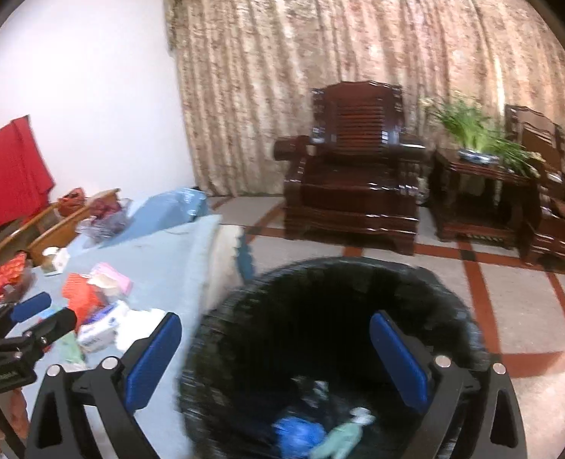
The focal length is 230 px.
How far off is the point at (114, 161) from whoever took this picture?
65.3 in
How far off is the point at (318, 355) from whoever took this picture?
14.8 in
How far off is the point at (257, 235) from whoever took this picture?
64.7 in
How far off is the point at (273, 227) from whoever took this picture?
67.5 in
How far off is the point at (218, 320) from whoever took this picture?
10.7 in
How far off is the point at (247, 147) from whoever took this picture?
89.2 in
